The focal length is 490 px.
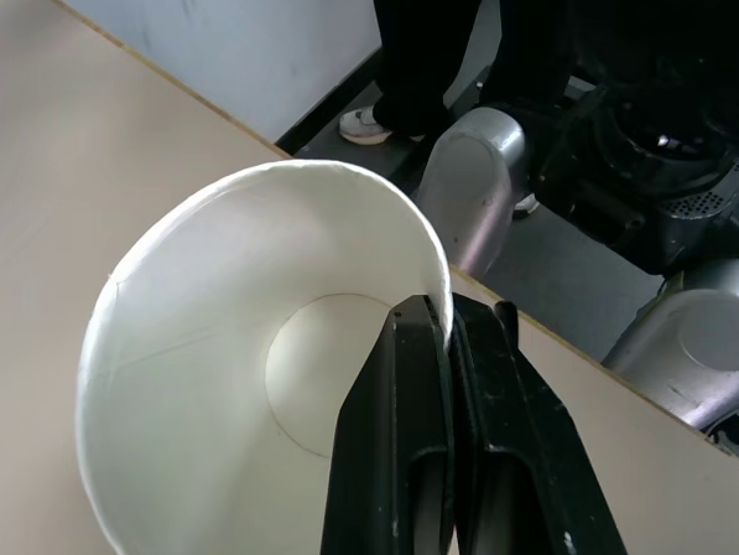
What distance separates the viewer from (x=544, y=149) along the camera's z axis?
1.140 feet

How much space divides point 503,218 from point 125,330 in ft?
1.126

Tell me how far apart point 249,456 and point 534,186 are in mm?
306

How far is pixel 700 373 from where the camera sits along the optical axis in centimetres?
30.2

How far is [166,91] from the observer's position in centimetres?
34.3

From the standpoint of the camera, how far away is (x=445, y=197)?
398 mm

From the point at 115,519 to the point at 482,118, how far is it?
35.0 centimetres

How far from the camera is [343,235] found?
0.389ft

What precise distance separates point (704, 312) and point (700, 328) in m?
0.011

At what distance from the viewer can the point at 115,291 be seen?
3.41 inches

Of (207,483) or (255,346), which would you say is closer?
(207,483)

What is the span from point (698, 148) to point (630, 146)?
0.034 meters

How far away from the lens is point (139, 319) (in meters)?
0.094

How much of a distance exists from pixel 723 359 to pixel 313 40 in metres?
0.885

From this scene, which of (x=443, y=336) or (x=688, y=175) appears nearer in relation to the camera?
(x=443, y=336)

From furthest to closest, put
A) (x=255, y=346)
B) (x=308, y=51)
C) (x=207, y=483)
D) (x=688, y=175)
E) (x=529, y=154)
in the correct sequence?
1. (x=308, y=51)
2. (x=529, y=154)
3. (x=688, y=175)
4. (x=255, y=346)
5. (x=207, y=483)

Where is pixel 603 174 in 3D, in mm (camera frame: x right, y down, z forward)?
(146, -65, 299)

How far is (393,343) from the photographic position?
74mm

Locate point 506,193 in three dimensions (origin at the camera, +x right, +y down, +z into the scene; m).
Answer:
(0.106, -0.064, 0.372)

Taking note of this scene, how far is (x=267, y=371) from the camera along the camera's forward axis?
0.143 m

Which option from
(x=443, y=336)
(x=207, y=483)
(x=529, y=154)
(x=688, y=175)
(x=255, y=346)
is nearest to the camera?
(x=443, y=336)

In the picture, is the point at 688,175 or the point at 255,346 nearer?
the point at 255,346

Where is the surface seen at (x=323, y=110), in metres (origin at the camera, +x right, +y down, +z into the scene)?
(-0.101, -0.371, 1.080)
